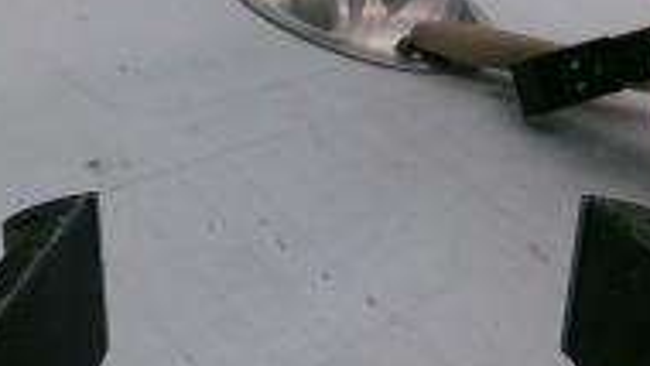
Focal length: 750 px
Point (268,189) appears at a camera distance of 24 centimetres.
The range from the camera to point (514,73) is 32 centimetres.
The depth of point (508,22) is 44 centimetres.
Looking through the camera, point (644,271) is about 9 centimetres away.
